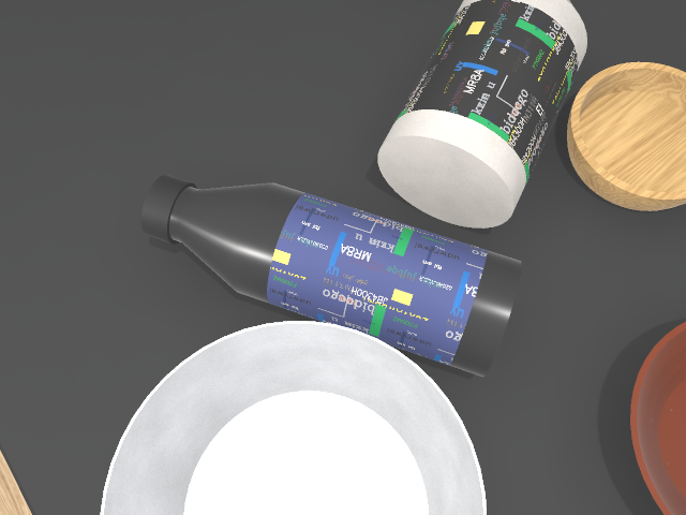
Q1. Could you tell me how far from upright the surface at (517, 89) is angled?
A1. 67 degrees

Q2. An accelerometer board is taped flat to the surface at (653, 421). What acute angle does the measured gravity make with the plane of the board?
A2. 41 degrees

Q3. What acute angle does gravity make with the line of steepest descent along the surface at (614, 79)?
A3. 8 degrees

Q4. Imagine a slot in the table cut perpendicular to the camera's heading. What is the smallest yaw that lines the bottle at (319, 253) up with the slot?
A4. 20 degrees

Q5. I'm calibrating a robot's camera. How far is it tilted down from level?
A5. 67 degrees

